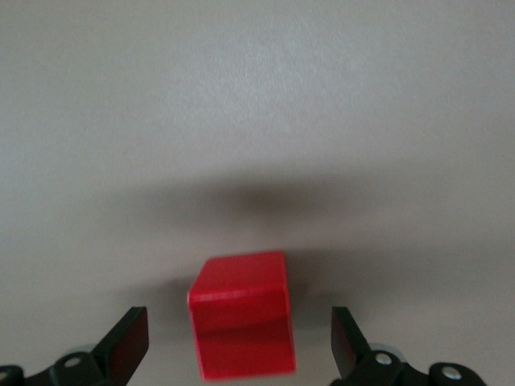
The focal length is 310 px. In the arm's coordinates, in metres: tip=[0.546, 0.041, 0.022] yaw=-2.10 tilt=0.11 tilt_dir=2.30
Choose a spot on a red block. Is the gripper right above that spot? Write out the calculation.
Red block: at (241, 322)
Spot straight below the gripper: (240, 314)
Gap right in the image: about 0.002 m
Gap up in the image: about 0.003 m
Image right, in the arm's axes = (cos(yaw), sin(yaw)) = (cos(-2.10), sin(-2.10)) = (-0.505, -0.863)
Image up, in the arm's axes = (-sin(yaw), cos(yaw)) = (0.863, -0.505)
Move = gap right * image right + gap up * image up = 0.002 * (-0.505, -0.863) + 0.003 * (0.863, -0.505) = (0.002, -0.003) m
Target = tip + move = (0.546, 0.041) + (0.002, -0.003) = (0.548, 0.038) m
Distance to move = sqrt(0.002^2 + (-0.003)^2) = 0.004 m
Lined up (within 0.02 m)? 0.004 < 0.02, so yes
